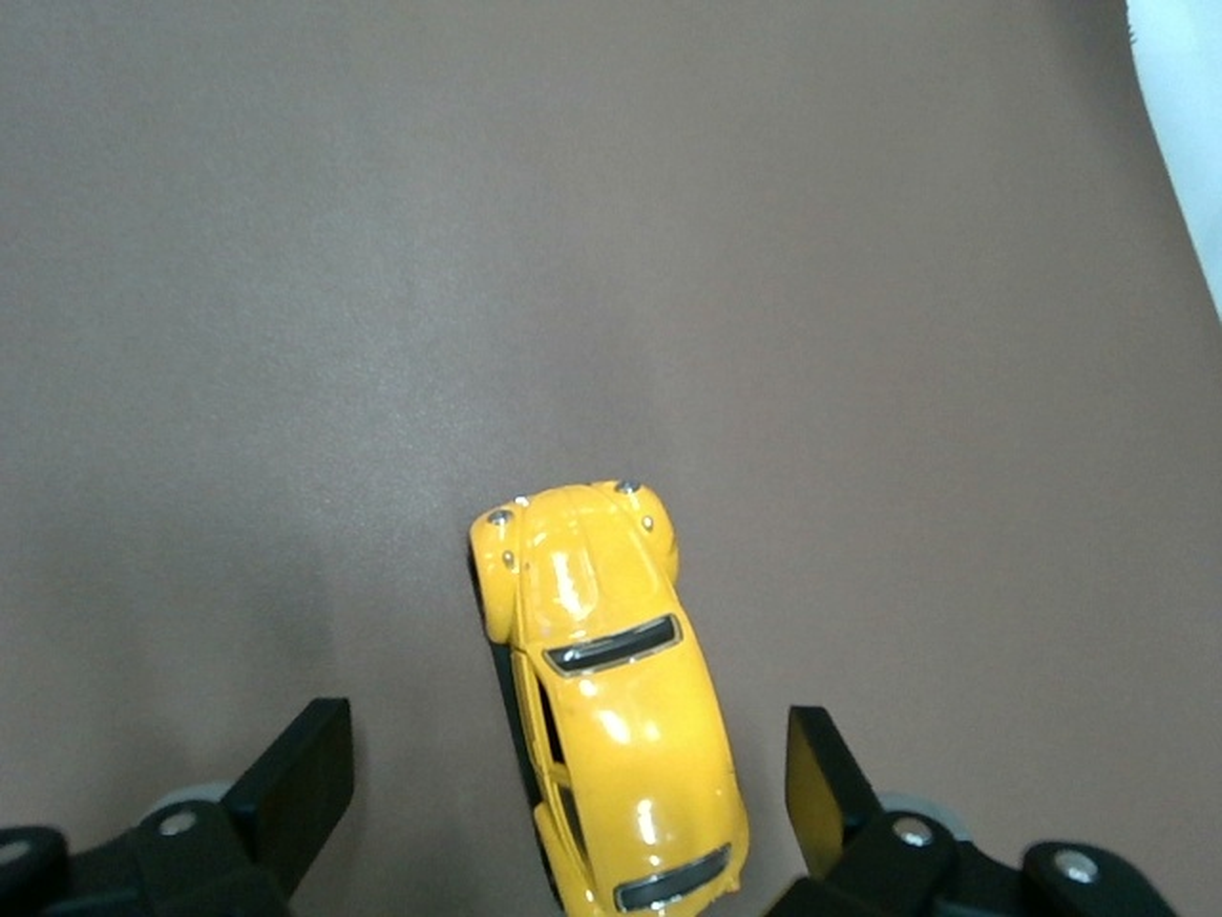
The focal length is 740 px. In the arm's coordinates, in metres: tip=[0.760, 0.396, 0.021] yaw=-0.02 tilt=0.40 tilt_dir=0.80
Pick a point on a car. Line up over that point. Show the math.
Car: at (613, 707)
Spot straight below the gripper: (570, 746)
Offset right in the image ~ 0.004 m
Offset up in the image ~ 0.011 m
Image right, in the arm's axes = (cos(yaw), sin(yaw)) = (cos(-0.02), sin(-0.02)) = (1.000, -0.020)
Image up, in the arm's axes = (-sin(yaw), cos(yaw)) = (0.020, 1.000)
Move = offset right * image right + offset up * image up = 0.004 * (1.000, -0.020) + 0.011 * (0.020, 1.000) = (0.004, 0.011) m
Goal = tip + move = (0.760, 0.396) + (0.004, 0.011) = (0.764, 0.407) m
Length of the move = sqrt(0.004**2 + 0.011**2) = 0.012 m
Lined up before the move (within 0.02 m)? 0.012 < 0.02, so yes
